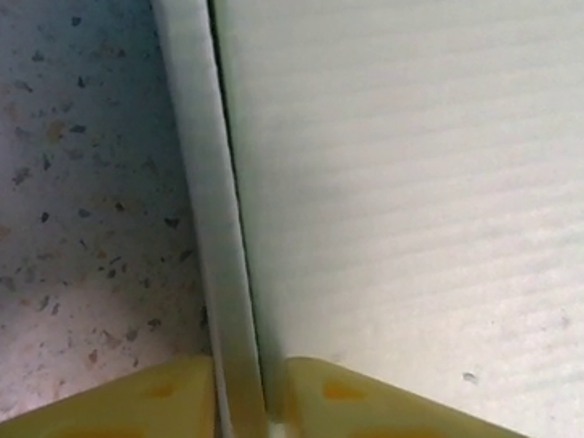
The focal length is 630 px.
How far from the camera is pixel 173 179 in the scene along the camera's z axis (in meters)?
0.120

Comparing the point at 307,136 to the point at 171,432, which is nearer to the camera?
the point at 171,432

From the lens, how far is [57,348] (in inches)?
4.27

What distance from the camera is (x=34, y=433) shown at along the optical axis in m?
0.067

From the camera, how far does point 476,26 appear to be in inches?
3.76

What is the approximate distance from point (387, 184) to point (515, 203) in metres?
0.025

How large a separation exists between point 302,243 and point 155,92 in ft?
0.136

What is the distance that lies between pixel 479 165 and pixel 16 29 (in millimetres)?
77

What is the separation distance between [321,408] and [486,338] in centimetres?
4.8

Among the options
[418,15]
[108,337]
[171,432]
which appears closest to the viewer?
[171,432]

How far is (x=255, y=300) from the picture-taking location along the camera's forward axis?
0.097 m

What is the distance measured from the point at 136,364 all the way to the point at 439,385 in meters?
0.055

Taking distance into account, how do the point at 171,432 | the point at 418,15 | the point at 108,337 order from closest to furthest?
the point at 171,432, the point at 418,15, the point at 108,337

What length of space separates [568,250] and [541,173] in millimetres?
16

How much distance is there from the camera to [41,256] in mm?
103

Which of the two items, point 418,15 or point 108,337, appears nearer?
point 418,15

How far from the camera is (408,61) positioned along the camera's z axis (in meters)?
0.094

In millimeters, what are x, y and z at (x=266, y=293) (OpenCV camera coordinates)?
(-4, 11, 97)

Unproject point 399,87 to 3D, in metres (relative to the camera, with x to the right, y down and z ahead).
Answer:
(0.016, -0.020, 0.095)

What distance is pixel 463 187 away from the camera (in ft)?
0.341

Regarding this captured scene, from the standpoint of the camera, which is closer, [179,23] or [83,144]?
[179,23]

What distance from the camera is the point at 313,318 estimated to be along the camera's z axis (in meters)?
0.100

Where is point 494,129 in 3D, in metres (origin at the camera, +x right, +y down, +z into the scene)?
(0.032, -0.015, 0.103)
